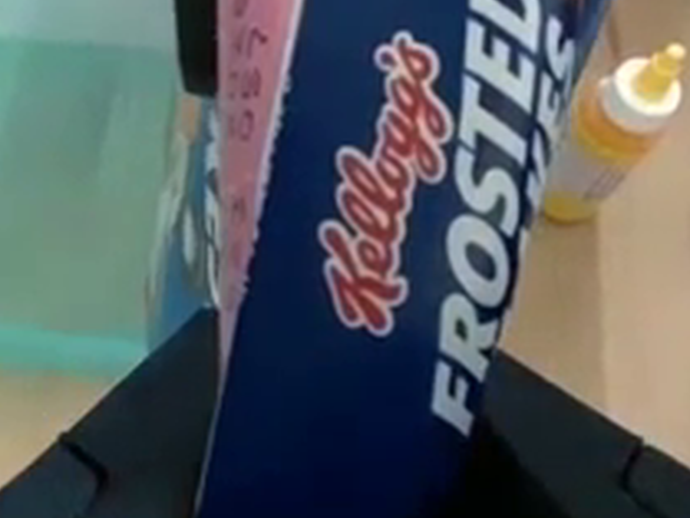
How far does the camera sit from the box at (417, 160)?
Approximately 8 cm
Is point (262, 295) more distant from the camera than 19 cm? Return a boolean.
False
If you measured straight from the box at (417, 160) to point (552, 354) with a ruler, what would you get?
Approximately 43 cm
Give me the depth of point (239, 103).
Approximately 8 cm
